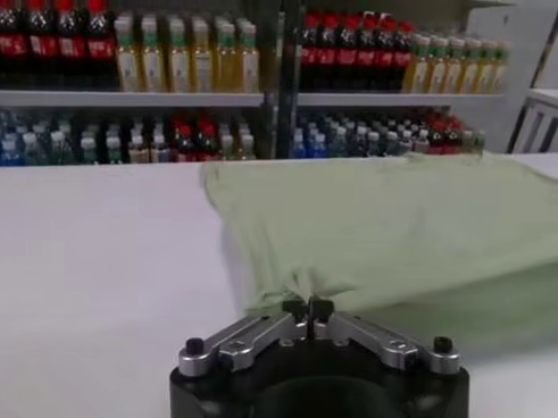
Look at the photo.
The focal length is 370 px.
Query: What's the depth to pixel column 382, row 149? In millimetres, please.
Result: 1359
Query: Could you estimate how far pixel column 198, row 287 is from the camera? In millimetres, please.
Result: 337
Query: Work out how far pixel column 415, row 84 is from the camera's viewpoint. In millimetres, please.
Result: 1286
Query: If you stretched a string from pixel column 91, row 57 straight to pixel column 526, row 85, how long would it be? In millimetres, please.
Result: 1443
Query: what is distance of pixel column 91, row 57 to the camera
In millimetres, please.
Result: 995
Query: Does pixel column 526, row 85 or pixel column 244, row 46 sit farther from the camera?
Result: pixel column 526, row 85
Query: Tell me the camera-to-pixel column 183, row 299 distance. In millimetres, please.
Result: 323
